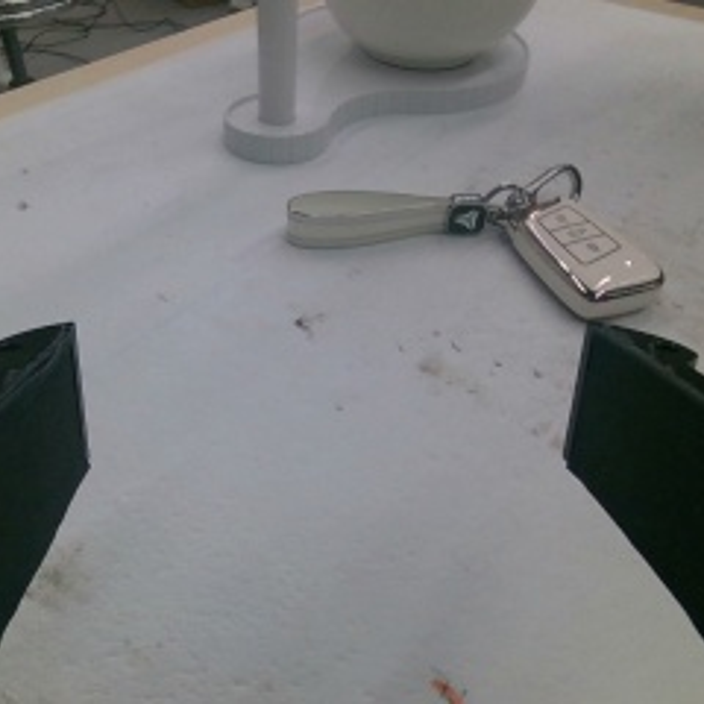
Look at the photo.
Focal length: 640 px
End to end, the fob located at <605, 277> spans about 6.1 cm.
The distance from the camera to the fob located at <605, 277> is 24.7 cm.
